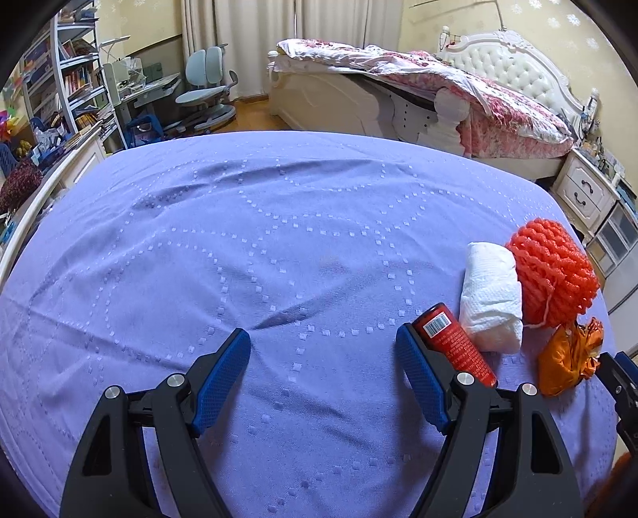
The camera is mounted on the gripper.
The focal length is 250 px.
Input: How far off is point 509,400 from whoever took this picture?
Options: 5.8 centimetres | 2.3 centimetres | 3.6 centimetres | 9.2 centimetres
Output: 5.8 centimetres
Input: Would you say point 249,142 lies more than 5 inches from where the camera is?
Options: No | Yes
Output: Yes
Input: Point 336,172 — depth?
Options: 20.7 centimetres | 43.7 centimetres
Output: 20.7 centimetres
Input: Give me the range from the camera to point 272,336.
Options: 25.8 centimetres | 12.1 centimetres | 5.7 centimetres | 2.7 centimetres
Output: 12.1 centimetres
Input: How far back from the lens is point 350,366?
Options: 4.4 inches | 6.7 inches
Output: 4.4 inches
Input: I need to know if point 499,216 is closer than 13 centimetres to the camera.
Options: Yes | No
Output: No
